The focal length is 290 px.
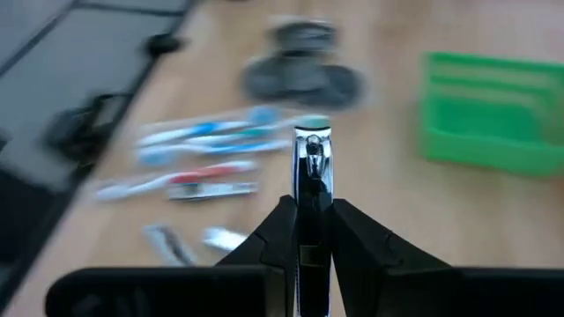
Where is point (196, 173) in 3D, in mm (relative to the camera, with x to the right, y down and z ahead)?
(-88, 12, 291)

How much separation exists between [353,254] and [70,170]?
1.077 feet

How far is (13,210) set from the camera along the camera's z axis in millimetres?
279

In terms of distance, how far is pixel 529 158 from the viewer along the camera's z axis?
0.256 meters

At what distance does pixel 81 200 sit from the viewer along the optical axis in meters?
0.285

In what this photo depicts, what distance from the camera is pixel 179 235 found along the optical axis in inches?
10.43

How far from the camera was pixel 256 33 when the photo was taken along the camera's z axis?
1.354 feet

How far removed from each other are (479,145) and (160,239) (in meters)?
0.296

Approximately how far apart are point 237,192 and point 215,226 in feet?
0.126

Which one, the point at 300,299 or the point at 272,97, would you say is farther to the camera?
the point at 272,97

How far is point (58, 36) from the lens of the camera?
1.493 metres

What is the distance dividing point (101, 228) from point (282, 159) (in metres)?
0.186

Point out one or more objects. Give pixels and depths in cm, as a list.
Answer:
- silver clipper (310, 167): 9.5 cm

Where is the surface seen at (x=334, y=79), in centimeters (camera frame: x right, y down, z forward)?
(6.2, -9.8, 34.5)

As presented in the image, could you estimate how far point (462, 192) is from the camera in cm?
27.7

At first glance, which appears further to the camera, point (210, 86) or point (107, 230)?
point (210, 86)

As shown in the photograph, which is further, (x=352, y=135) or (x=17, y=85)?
(x=17, y=85)

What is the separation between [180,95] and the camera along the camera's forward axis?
356 millimetres
